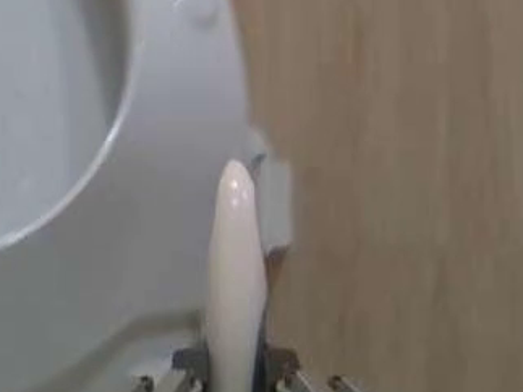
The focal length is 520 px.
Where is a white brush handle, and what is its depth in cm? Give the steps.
Position in the image: (235, 302)
Edge pixels: (210, 291), (266, 295)
Apparent size = √((266 - 210)² + (295 - 291)²) = 56 px
Physical size ≈ 2.1 cm
Distance = focal length · physical size / apparent size = 520 · 2.1 / 56 = 19.5 cm
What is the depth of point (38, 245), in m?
0.27
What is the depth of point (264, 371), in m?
0.18
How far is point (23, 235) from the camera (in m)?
0.26
